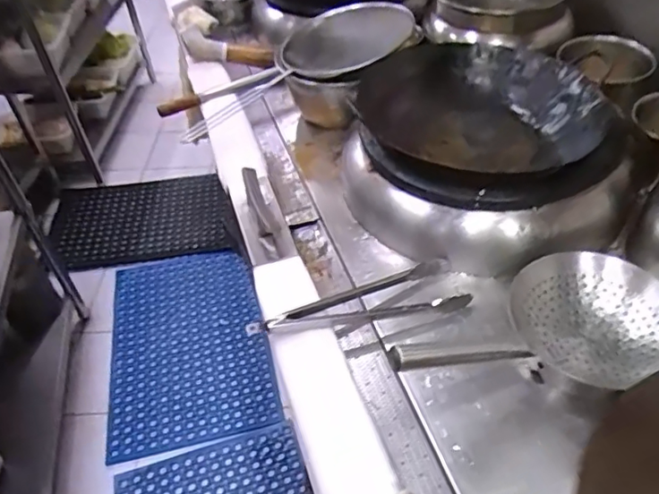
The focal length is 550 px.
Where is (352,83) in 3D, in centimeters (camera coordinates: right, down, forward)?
(4.7, -33.7, 112.5)

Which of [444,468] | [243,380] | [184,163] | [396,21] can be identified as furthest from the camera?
[184,163]

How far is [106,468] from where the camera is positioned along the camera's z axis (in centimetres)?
157.3

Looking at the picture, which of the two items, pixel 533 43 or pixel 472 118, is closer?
pixel 472 118

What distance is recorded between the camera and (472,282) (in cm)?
91.6

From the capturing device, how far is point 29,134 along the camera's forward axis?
239.9 cm

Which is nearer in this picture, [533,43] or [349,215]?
[349,215]

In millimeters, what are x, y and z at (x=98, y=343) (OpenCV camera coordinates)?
(-786, 327, 1877)

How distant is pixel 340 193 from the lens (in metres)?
1.16

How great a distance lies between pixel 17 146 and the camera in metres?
2.52

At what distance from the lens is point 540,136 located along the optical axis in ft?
3.43

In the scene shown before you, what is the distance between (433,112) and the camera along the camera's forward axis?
1085mm

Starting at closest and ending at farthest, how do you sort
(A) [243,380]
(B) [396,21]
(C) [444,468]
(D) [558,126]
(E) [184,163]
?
(C) [444,468]
(D) [558,126]
(B) [396,21]
(A) [243,380]
(E) [184,163]

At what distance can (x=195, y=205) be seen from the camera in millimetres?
2460

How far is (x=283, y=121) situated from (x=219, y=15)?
60.2 centimetres

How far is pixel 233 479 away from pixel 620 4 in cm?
162.4

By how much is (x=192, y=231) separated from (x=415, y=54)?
4.918 ft

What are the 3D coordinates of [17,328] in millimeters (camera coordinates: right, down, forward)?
(-985, 259, 1750)

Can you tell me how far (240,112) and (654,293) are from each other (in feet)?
2.66

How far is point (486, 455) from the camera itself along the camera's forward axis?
28.28 inches

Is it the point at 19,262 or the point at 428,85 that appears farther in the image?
the point at 19,262

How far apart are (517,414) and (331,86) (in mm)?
756

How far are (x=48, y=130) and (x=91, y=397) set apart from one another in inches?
48.58
